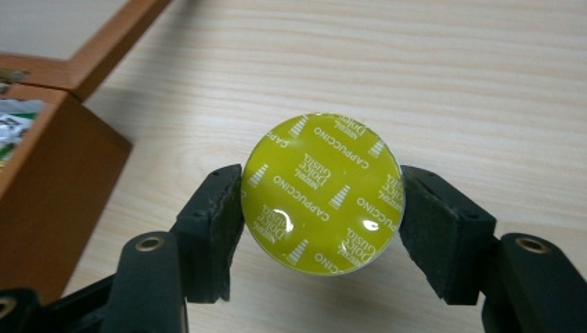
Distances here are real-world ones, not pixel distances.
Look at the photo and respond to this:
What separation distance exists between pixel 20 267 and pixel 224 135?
0.108m

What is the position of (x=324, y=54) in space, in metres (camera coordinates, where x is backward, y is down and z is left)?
(-0.191, -0.070, -0.020)

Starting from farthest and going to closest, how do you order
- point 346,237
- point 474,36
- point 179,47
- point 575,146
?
point 179,47 > point 474,36 > point 575,146 > point 346,237

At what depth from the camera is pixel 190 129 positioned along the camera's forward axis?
0.180 metres

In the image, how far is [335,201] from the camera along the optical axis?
0.086 m

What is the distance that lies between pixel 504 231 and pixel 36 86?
22.1 centimetres

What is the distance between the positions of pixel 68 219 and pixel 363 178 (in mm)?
143

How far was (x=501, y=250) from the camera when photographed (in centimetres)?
6.2

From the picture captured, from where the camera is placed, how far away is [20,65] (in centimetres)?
14.6

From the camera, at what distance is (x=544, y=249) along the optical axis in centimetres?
6.1

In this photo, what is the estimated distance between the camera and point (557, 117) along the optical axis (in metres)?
0.154

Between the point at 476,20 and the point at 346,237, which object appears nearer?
the point at 346,237

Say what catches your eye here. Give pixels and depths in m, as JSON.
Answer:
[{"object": "capsule", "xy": [321, 188], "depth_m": 0.087}]

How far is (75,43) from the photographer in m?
0.222

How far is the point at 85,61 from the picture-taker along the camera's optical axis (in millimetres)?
146

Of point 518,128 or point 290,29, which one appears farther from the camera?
point 290,29

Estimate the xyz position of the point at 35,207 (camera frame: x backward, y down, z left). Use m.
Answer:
(-0.127, 0.018, 0.110)

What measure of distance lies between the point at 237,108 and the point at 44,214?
10.7cm
